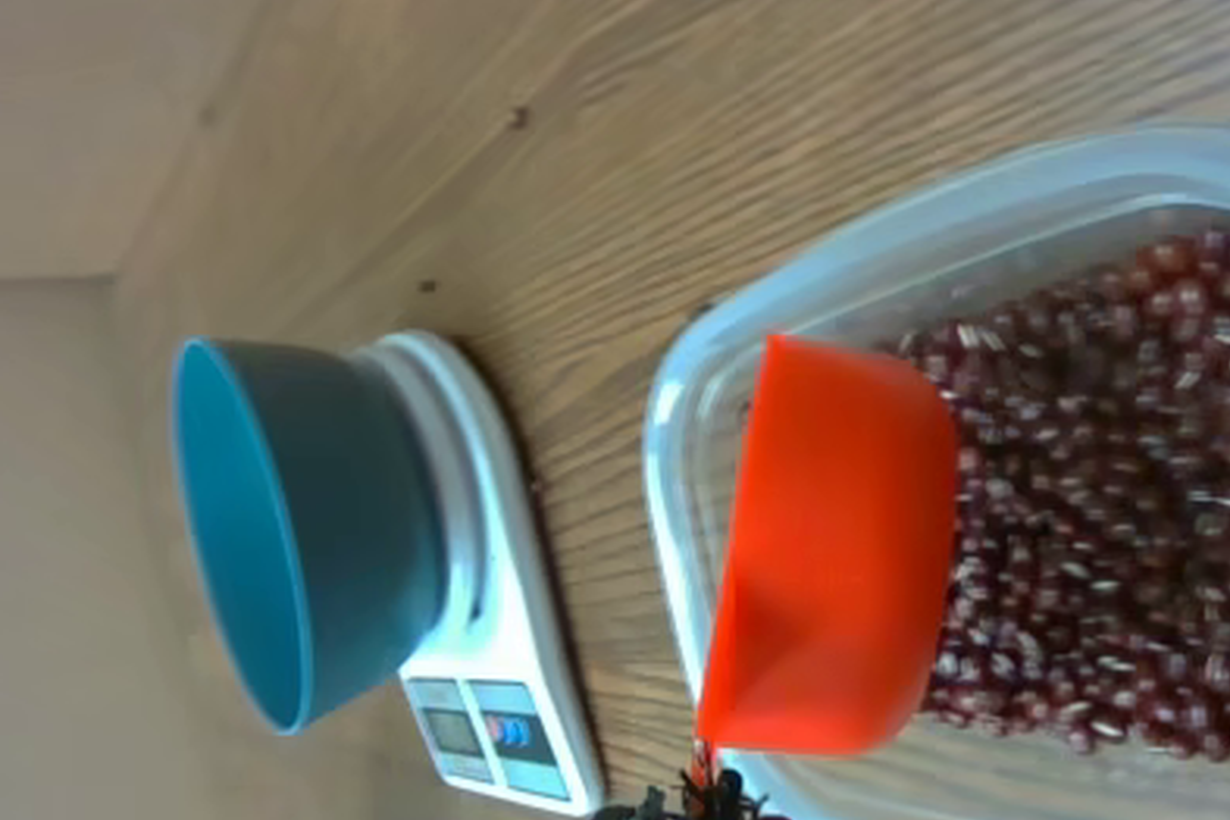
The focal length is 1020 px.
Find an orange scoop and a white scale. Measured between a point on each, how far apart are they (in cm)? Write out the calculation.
Orange scoop: at (821, 652), depth ≈ 14.0 cm
White scale: at (489, 674), depth ≈ 44.3 cm
Gap across the image ≈ 13.0 cm
Depth gap = 44.3 − 14.0 = 30.3 cm
Distance = √(gap across the image² + depth gap²) = √(13.0² + 30.3²) = 33.0 cm
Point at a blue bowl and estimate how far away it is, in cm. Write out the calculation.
Pixel: (314, 527)
Edges: (270, 345), (356, 692)
Size in the image = √((356 − 270)² + (692 − 345)²) = 357 px
Physical size ≈ 13.7 cm
Depth = focal length × physical size ÷ size in the image = 1020 × 13.7 ÷ 357 = 39.1 cm
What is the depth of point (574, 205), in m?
0.36
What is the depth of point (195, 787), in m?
1.08
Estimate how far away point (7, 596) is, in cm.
99.0
